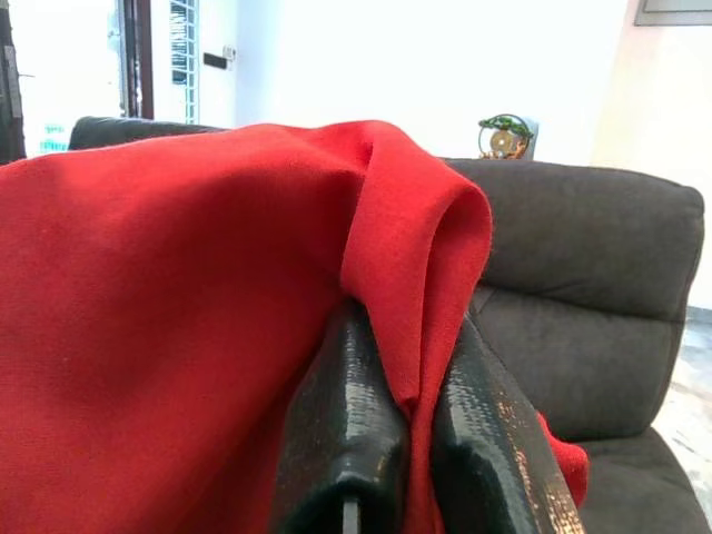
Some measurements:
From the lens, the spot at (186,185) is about 83 millimeters away.
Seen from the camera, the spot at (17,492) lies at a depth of 75 millimeters.
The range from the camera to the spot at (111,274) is 84 millimeters.
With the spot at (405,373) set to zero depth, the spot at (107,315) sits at 23 millimeters.
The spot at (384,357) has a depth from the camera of 63 millimeters.
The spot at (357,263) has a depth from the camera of 73 millimeters.
